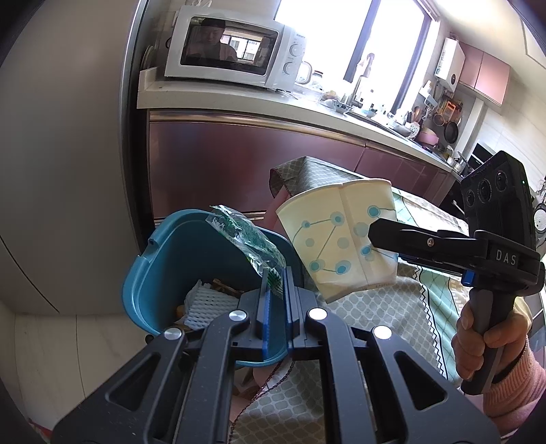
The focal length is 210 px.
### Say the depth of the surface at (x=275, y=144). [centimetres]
roughly 56.3 centimetres

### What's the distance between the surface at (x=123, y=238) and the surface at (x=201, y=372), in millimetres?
roughly 537 millimetres

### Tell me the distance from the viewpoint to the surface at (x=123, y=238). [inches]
roughly 17.3 inches

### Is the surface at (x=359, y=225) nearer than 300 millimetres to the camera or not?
yep

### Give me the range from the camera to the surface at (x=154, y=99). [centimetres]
roughly 33.7 centimetres

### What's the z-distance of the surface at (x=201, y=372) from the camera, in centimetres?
roughly 4.9 centimetres

